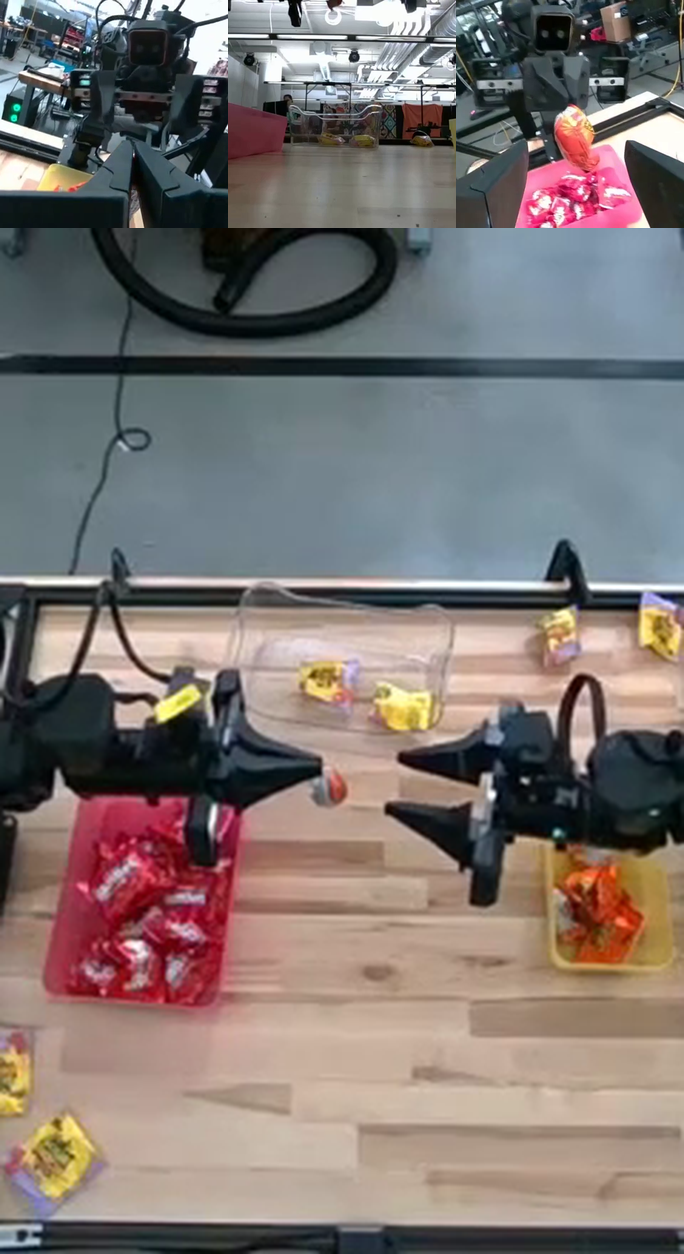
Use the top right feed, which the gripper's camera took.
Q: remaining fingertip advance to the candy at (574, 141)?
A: The candy at (574, 141): 51 mm.
